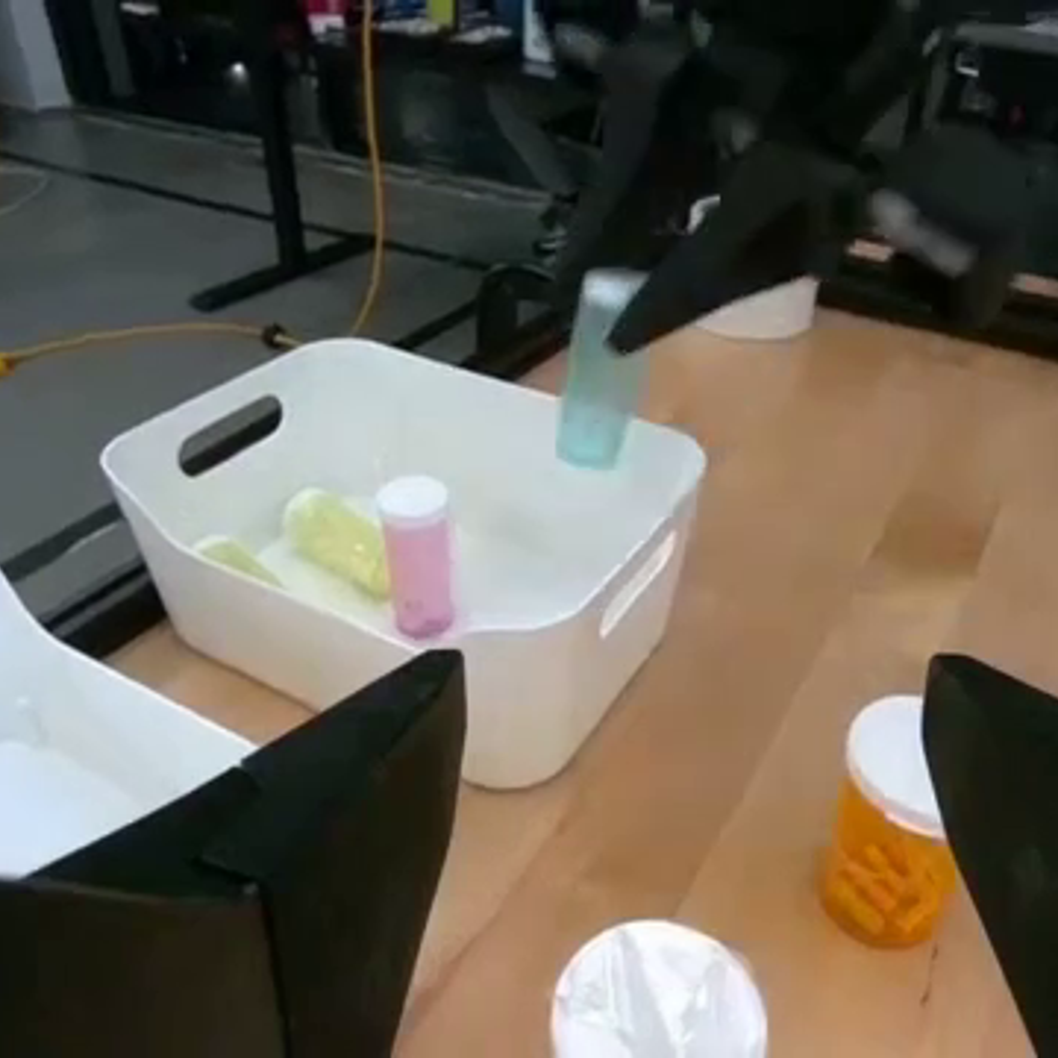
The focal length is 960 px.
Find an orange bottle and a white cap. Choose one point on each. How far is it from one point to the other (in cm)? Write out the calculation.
Orange bottle: at (886, 880), depth ≈ 26.6 cm
White cap: at (886, 759), depth ≈ 25.6 cm
Difference in the image plane ≈ 3.6 cm
Depth difference = 26.6 - 25.6 = 1.0 cm
Distance = √(difference in the image plane² + depth difference²) = √(3.6² + 1.0²) = 3.7 cm
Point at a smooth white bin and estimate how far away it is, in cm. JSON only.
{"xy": [574, 533], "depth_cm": 41.5}
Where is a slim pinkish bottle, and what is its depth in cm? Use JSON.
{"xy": [415, 504], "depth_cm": 34.5}
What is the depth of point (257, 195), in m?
3.545
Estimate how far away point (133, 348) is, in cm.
255.8
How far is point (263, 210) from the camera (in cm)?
346.8
